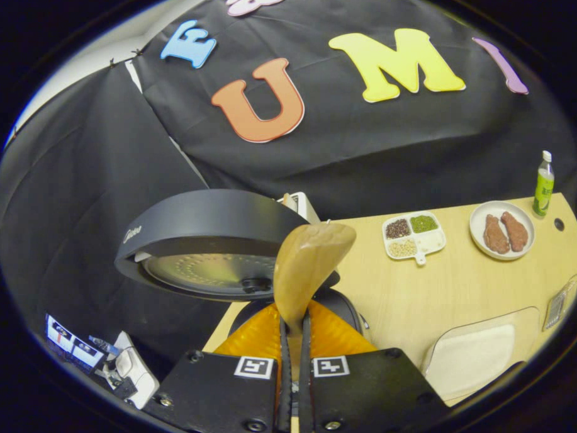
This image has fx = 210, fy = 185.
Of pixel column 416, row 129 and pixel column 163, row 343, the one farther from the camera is pixel column 163, row 343.
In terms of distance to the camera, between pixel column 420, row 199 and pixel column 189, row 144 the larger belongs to pixel column 189, row 144.
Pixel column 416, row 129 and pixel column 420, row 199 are 0.294m apart.
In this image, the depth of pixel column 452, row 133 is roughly 0.446m.
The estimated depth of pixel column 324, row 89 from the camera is 0.528m.
